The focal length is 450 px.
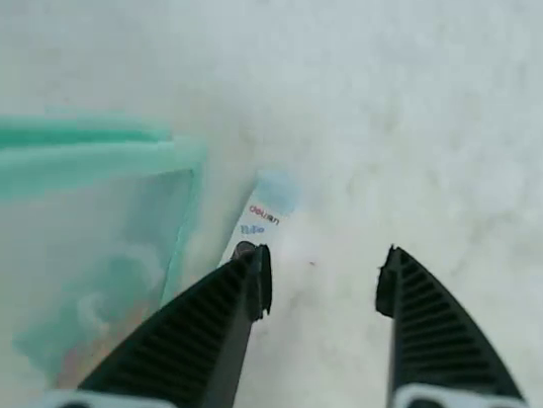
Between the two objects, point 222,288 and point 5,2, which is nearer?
point 222,288

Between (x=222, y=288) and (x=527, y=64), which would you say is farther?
(x=527, y=64)

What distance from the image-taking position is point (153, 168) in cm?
19.3

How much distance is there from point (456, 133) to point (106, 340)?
0.174 m

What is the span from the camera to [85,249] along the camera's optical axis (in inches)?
8.23

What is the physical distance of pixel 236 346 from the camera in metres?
0.114

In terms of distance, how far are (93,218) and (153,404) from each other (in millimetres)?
143

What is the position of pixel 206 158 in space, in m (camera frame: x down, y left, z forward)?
(-0.018, 0.026, 0.187)

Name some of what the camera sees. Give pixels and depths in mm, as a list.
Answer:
- little white stick [255, 222]: 183 mm
- pouch [84, 222]: 207 mm

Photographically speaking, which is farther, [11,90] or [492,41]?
[11,90]

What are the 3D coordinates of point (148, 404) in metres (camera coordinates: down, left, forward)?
(0.033, 0.021, 0.077)

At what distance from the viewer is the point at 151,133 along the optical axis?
19.2 centimetres

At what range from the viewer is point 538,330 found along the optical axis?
161 mm

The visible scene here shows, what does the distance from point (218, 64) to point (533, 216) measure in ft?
0.425

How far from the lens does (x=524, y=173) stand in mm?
155

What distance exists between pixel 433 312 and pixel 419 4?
111mm

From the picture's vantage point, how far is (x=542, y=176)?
154mm

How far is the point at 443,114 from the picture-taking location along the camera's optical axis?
0.160 metres
